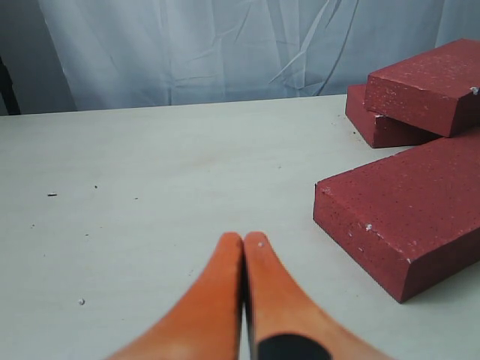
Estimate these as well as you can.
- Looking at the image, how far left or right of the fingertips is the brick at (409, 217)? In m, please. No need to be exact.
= right: 0.14
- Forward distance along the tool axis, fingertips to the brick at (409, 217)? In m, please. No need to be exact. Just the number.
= 0.18
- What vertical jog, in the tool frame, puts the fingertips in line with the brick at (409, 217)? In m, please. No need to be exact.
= down: 0.08
